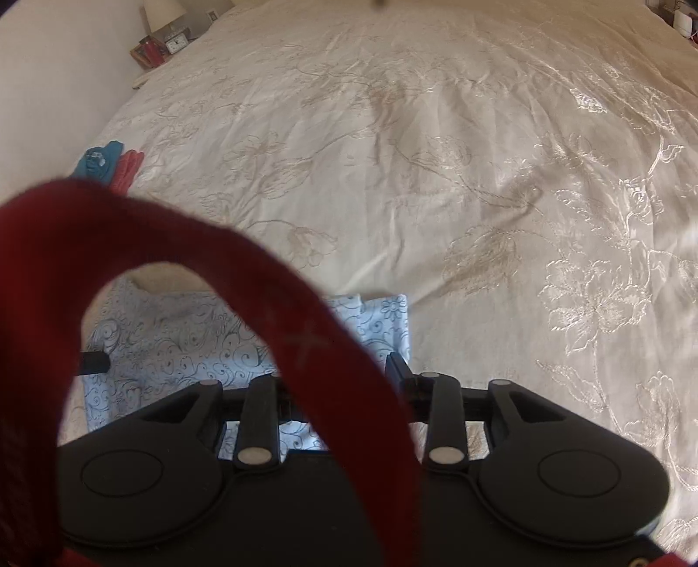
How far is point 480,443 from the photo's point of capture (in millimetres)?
141

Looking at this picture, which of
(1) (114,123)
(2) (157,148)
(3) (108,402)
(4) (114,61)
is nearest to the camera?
(3) (108,402)

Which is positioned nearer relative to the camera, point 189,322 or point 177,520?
point 177,520

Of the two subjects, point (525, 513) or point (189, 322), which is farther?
point (189, 322)

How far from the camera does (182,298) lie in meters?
0.220

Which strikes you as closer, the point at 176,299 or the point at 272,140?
the point at 176,299

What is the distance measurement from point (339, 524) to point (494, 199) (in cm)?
24.4

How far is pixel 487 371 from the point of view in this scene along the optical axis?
0.571 feet

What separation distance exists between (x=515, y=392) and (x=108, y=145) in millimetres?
623

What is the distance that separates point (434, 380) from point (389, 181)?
7.93 inches

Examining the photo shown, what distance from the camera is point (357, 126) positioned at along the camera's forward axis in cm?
31.3

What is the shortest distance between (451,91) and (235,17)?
1112mm

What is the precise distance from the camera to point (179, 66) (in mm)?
684

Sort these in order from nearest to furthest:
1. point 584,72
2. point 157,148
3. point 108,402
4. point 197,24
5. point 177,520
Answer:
point 177,520 < point 108,402 < point 584,72 < point 157,148 < point 197,24

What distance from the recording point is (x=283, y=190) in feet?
0.940

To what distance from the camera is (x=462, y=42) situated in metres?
0.395

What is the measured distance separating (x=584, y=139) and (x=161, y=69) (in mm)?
1128

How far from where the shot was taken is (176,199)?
1.087 feet

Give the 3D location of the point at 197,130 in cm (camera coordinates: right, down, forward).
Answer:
(-22.8, -23.3, 41.2)

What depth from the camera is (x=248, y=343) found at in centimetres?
17.4

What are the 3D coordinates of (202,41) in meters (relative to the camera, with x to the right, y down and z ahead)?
(-0.502, -0.827, 0.791)

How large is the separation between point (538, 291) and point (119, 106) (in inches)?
73.10

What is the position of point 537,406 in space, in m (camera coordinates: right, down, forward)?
(0.051, 0.033, 0.074)
